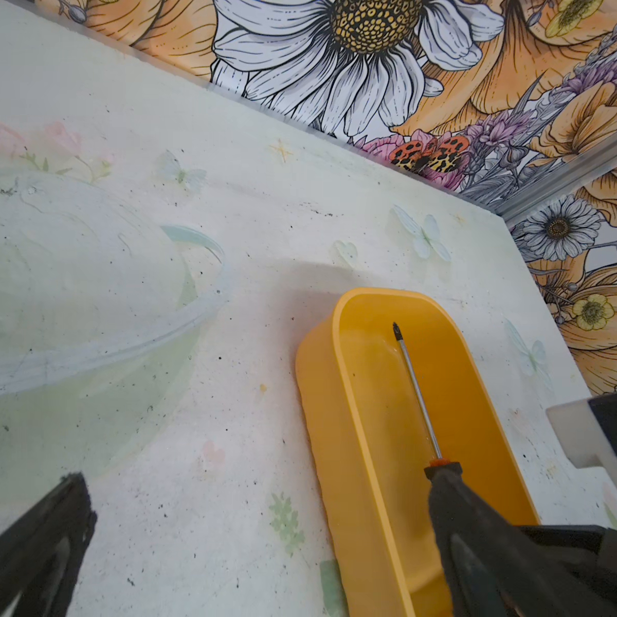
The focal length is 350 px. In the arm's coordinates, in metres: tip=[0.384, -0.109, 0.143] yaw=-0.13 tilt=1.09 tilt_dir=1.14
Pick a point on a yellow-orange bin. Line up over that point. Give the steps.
Yellow-orange bin: pixel (382, 558)
Spot straight below the gripper: (141, 512)
Error right in the image ≈ 0.121 m
Error up in the image ≈ -0.021 m
Image right, in the arm's axes = (cos(yaw), sin(yaw)) = (cos(-0.13), sin(-0.13)) = (0.992, -0.130)
Image up, in the arm's axes = (-sin(yaw), cos(yaw)) = (0.130, 0.992)
Move = error right × image right + error up × image up = 0.121 × (0.992, -0.130) + (-0.021) × (0.130, 0.992) = (0.117, -0.037) m
New position = tip + move = (0.384, -0.109) + (0.117, -0.037) = (0.501, -0.146) m
Distance to move = √(0.117² + (-0.037)²) = 0.123 m
Lined up before moving (within 0.02 m)? 0.123 ≥ 0.02, so no
